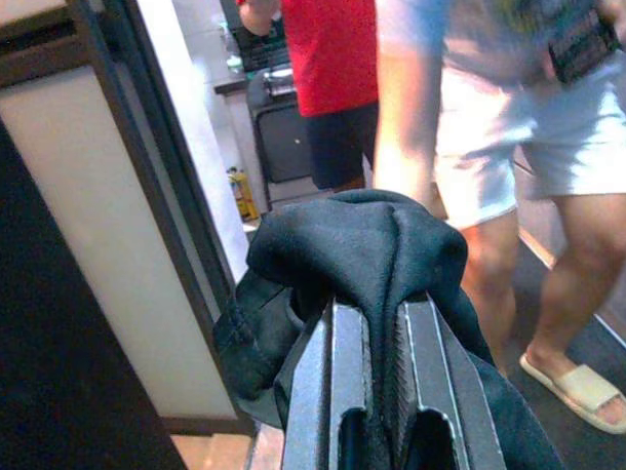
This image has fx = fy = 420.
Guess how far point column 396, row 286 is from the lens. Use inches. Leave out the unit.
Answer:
3.3
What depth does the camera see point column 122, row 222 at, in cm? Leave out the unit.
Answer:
87.4
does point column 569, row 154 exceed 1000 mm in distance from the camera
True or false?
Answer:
False.
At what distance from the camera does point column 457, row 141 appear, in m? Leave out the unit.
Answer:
0.733
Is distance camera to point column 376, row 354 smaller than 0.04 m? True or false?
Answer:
False.
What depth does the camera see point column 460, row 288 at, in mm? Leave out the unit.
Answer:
109
